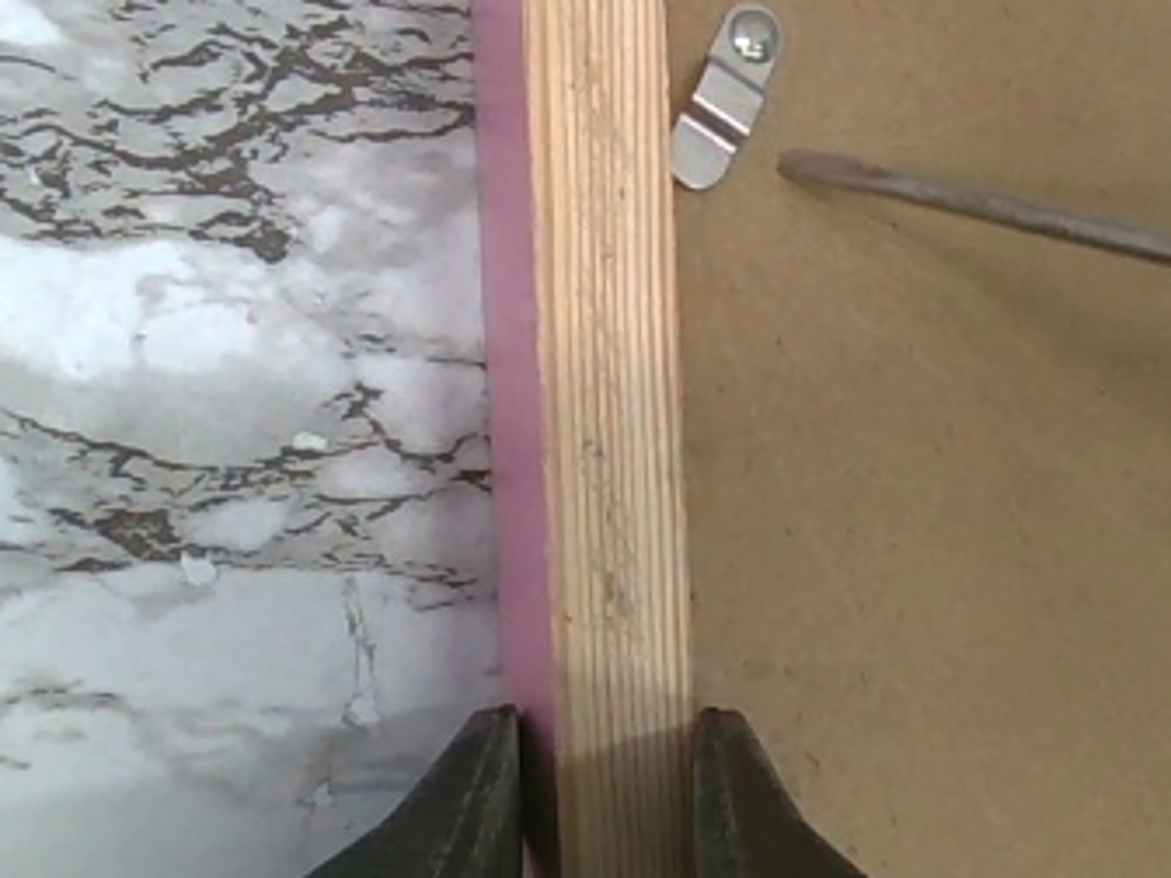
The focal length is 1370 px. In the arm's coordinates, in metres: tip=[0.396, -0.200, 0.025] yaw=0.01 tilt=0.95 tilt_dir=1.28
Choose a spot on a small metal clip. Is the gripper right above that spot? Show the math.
Small metal clip: pixel (726, 99)
Where the gripper would land: (612, 743)
Offset right in the image ≈ 0.011 m
Offset up in the image ≈ 0.071 m
Image right, in the arm's axes = (cos(yaw), sin(yaw)) = (cos(0.01), sin(0.01)) = (1.000, 0.010)
Image up, in the arm's axes = (-sin(yaw), cos(yaw)) = (-0.010, 1.000)
Move = offset right × image right + offset up × image up = 0.011 × (1.000, 0.010) + 0.071 × (-0.010, 1.000) = (0.010, 0.071) m
Goal = tip + move = (0.396, -0.200) + (0.010, 0.071) = (0.406, -0.129) m
Distance to move = √(0.010² + 0.071²) = 0.072 m
Lined up (within 0.02 m)? 0.072 ≥ 0.02, so no
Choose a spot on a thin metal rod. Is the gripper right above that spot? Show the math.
Thin metal rod: pixel (806, 168)
Where the gripper would land: (612, 743)
Offset right in the image ≈ 0.022 m
Offset up in the image ≈ 0.065 m
Image right, in the arm's axes = (cos(yaw), sin(yaw)) = (cos(0.01), sin(0.01)) = (1.000, 0.010)
Image up, in the arm's axes = (-sin(yaw), cos(yaw)) = (-0.010, 1.000)
Move = offset right × image right + offset up × image up = 0.022 × (1.000, 0.010) + 0.065 × (-0.010, 1.000) = (0.021, 0.065) m
Goal = tip + move = (0.396, -0.200) + (0.021, 0.065) = (0.417, -0.135) m
Distance to move = √(0.021² + 0.065²) = 0.068 m
Lined up (within 0.02 m)? 0.068 ≥ 0.02, so no
